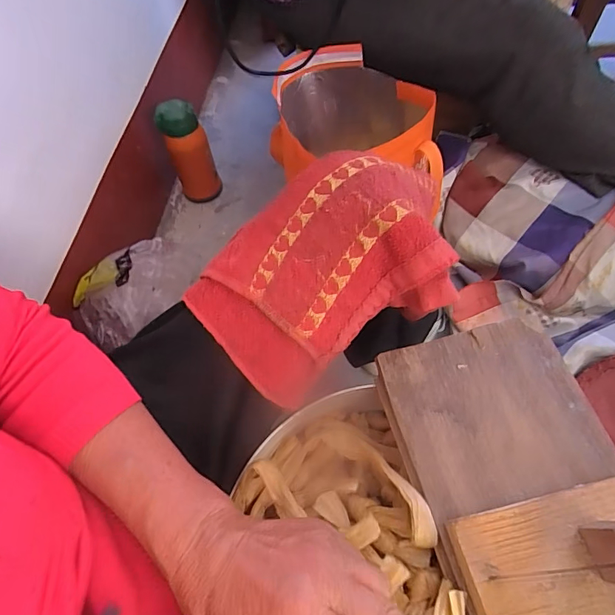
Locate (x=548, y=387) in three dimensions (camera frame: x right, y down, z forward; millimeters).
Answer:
(209, 69, 373)

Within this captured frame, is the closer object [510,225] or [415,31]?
[415,31]

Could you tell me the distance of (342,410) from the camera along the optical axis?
0.427 metres

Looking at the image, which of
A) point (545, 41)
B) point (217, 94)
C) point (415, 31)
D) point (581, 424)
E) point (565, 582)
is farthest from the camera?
point (217, 94)

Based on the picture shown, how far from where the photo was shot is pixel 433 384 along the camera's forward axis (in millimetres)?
376

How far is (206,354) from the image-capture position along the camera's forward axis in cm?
34.5

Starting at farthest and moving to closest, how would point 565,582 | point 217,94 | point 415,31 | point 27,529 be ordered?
point 217,94 > point 415,31 > point 565,582 > point 27,529

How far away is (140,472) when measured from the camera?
0.848 ft

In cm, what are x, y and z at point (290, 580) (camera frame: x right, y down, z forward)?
(-0.9, 13.9, 22.0)

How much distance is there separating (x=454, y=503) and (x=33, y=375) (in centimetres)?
31.0

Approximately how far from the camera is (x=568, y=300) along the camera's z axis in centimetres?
59.9

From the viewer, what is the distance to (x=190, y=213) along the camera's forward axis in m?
0.898

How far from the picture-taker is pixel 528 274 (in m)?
0.626

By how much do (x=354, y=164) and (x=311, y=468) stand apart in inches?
10.18

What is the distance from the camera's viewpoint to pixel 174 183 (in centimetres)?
92.2

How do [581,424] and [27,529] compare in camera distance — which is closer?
[27,529]

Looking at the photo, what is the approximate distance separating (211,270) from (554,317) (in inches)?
19.79

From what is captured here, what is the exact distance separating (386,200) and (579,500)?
0.840ft

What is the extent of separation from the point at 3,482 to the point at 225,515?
118 millimetres

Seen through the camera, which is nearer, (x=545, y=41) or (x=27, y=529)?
(x=27, y=529)

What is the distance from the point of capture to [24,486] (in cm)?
21.5

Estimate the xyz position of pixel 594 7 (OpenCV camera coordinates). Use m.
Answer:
(0.472, -0.493, 0.709)

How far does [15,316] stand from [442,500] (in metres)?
0.331
